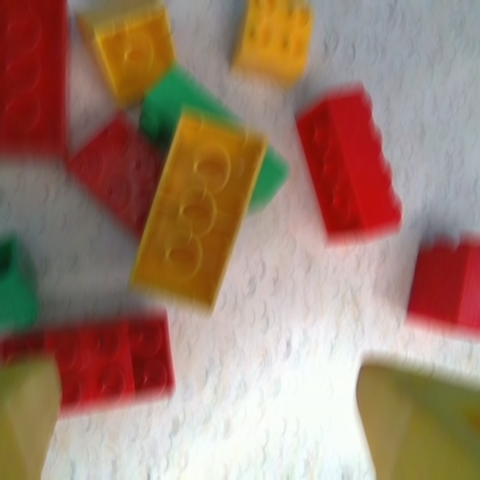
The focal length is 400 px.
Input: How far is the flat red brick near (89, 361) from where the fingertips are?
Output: 7.5 cm.
